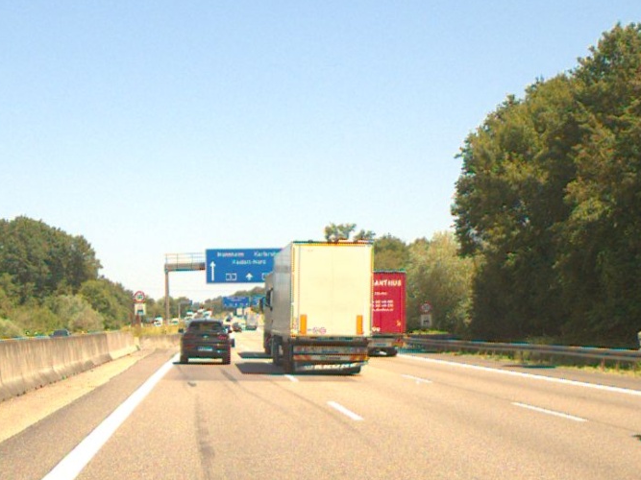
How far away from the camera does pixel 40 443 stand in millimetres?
19708

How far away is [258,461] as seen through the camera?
17.5 m

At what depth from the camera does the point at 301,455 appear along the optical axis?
59.8 feet

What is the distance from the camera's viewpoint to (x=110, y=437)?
20816 millimetres

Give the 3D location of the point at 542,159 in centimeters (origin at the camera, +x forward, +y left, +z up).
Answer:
(8074, -1138, 391)

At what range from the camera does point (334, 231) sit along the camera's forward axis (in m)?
47.4

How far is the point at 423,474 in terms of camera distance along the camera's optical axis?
626 inches

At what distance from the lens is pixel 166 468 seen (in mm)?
16243

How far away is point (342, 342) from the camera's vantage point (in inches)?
2002

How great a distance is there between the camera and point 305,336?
154 ft
